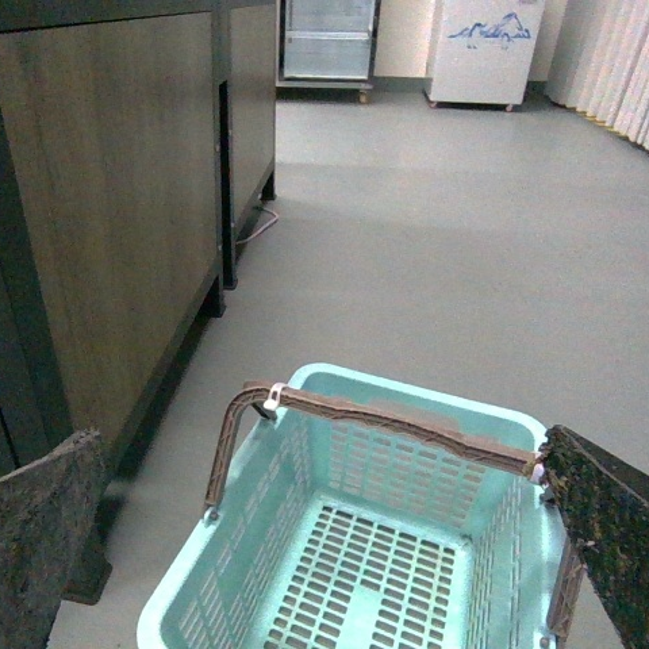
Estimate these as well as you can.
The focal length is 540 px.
Q1. Should the hand be moved left or right to match up with the basket at pixel [171, 610]?
A1. Confirmed: left.

Q2. What is the remaining forward travel for the fingers to reach the basket at pixel [171, 610]?
A2. Roughly 15.8 cm.

